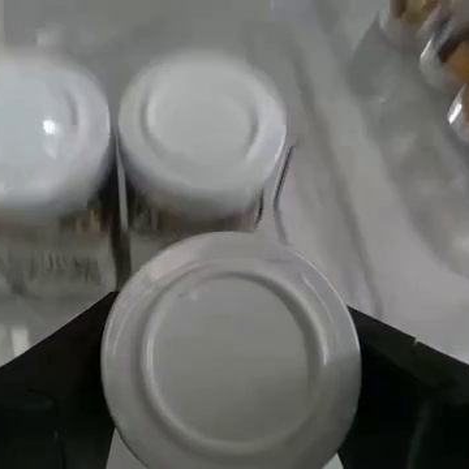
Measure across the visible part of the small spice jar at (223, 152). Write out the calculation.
Real span ≈ 4.1 cm
Opposite edges: (123, 161), (282, 147)
Apparent span = √((282 − 123)² + (161 − 147)²) = 160 px
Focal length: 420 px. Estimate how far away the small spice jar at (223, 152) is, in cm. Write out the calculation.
Depth = focal length × real span / apparent span = 420 × 4.1 / 160 = 10.8 cm
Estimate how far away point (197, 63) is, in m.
0.114
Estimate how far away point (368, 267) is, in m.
0.223
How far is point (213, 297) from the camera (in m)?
0.073
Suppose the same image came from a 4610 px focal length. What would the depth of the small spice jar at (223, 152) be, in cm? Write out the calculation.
Depth = focal length × real span / apparent span = 4610 × 4.1 / 160 = 118.1 cm
